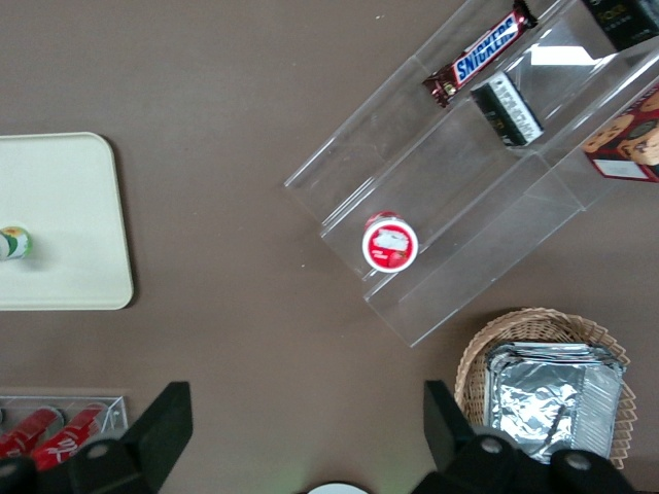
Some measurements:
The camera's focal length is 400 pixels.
Determine the additional camera distance of the surface at (41,245) over the surface at (466,62). Roughly is fine.
14 cm
Are the camera and the tray @ (62,206) separated by more than 28 cm? (yes/no)
yes
Where along the depth axis is the surface at (418,359), counting from the camera? Roughly is fine.
60 cm
How much distance separates the camera from the surface at (474,53)? Roughly is fine.
46 cm
